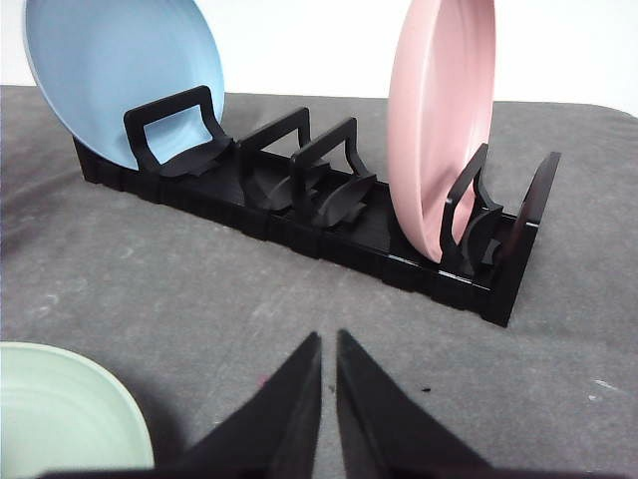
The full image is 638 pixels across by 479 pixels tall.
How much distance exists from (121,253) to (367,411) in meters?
0.311

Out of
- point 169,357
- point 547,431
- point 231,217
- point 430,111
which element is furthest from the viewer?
point 231,217

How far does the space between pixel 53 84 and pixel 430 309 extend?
335 mm

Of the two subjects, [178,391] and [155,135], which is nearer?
[178,391]

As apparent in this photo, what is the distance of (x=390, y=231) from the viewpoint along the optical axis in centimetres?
37.2

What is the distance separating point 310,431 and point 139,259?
0.284 meters

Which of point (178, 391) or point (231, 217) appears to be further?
point (231, 217)

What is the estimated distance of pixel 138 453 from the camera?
7.79 inches

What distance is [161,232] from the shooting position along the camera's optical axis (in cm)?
37.3

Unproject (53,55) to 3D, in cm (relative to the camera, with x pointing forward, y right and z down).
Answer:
(35.8, -21.7, -14.5)

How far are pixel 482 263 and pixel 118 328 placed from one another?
25.0 cm

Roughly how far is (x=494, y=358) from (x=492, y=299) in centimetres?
3.8

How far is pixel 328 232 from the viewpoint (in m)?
0.353

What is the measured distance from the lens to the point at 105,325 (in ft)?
0.931

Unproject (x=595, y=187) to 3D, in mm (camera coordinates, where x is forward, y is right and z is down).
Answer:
(464, 274, -52)

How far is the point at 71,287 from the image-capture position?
1.022 ft

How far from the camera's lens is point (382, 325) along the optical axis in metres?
0.292

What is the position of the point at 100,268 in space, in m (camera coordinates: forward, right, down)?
(0.329, -0.166, 0.022)

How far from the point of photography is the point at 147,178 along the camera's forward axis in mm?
404

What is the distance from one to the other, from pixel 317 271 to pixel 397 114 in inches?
5.59

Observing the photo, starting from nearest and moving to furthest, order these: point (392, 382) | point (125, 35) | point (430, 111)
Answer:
point (392, 382)
point (430, 111)
point (125, 35)

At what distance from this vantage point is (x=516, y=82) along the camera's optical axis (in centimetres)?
65.4

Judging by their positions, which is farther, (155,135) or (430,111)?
(155,135)
